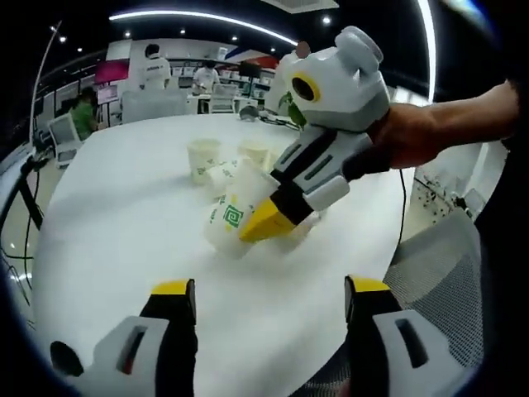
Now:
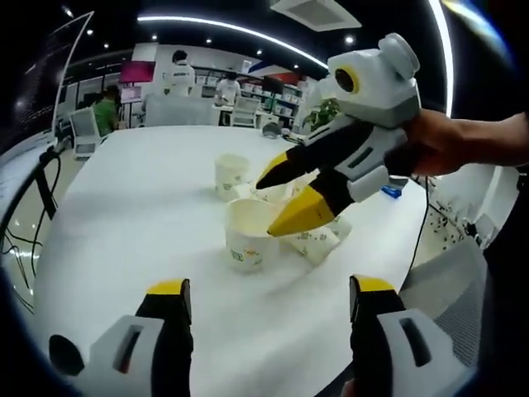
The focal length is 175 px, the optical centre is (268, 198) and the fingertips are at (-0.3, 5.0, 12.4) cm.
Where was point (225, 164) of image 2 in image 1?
[197, 148]
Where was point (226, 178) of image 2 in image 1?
[199, 162]
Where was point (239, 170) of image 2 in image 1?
[211, 153]
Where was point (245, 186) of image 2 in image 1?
[218, 168]
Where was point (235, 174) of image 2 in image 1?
[208, 158]
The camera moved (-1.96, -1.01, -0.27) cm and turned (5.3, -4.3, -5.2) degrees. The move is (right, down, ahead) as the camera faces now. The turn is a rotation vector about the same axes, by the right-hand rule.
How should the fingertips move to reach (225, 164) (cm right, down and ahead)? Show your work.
In image 1: (197, 148)
Lens distortion: small
With the camera's turn undone = (197, 148) rotated by (-5.3, 4.3, 5.2) degrees = (217, 161)
Disparity in x = 217 - 225 = -8 px, too small to triangulate
Estimated depth ~ 33.5 cm
Right of the camera ~ -8.6 cm
Down from the camera ~ -6.8 cm
From the fingertips = (right, down, depth) - fingertips = (-8.6, -6.8, 33.5) - (-0.3, 5.0, 12.4) = (-8.3, -11.8, 21.1) cm
Would closing now pinch that exact spot? no
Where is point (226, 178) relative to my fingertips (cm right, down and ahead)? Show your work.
In image 1: (199, 162)
Lens distortion: small
With the camera's turn undone = (199, 162) rotated by (-5.3, 4.3, 5.2) degrees = (217, 174)
Disparity in x = 217 - 226 = -9 px, too small to triangulate
Estimated depth ~ 33.0 cm
Right of the camera ~ -8.2 cm
Down from the camera ~ -3.9 cm
From the fingertips = (right, down, depth) - fingertips = (-8.2, -3.9, 33.0) - (-0.3, 5.0, 12.4) = (-7.9, -8.9, 20.6) cm
Would closing now pinch that exact spot? no
